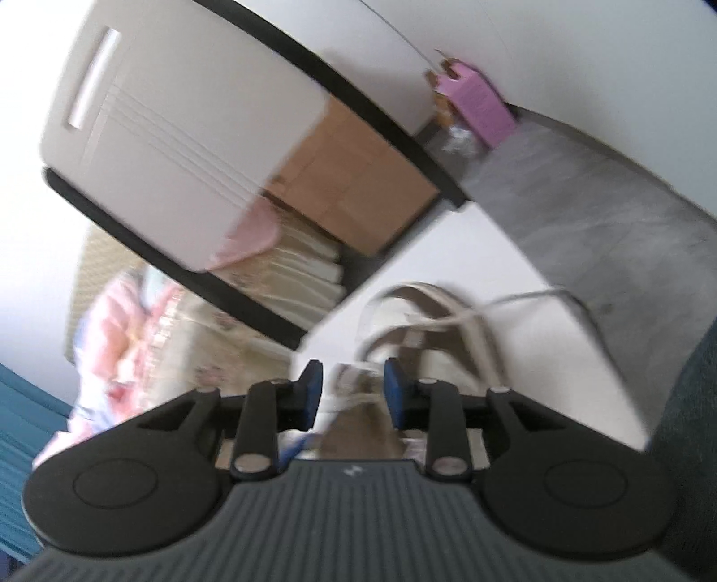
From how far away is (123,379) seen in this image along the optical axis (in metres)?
0.793

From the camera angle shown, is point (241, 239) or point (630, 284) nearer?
point (630, 284)

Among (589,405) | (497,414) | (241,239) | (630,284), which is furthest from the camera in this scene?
(241,239)

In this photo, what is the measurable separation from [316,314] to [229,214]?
0.522 metres

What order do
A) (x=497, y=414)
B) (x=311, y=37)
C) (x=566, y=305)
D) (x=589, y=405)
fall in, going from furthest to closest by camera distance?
(x=311, y=37)
(x=566, y=305)
(x=589, y=405)
(x=497, y=414)

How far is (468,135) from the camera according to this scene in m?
0.930

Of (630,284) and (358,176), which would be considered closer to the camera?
(630,284)

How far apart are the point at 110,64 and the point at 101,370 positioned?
0.957 metres

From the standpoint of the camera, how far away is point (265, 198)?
118.6cm

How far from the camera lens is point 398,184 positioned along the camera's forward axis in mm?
1002

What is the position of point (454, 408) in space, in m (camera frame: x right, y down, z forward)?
(0.026, 0.031, 0.078)

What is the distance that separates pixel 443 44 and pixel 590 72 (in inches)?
24.71

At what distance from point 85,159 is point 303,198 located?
717 millimetres

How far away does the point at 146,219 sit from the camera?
37.0cm

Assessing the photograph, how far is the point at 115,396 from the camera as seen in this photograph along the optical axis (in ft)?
2.221

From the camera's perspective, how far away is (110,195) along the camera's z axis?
13.57 inches

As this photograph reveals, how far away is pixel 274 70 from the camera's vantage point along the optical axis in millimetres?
274

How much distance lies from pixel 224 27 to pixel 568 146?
0.895 metres

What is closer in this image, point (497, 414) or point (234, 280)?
point (497, 414)

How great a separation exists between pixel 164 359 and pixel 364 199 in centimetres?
73.8

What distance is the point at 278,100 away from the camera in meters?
0.295

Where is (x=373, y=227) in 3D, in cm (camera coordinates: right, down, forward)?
(7.1, -19.9, 108.8)

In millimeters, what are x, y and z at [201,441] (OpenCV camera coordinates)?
(-34, 35, 64)
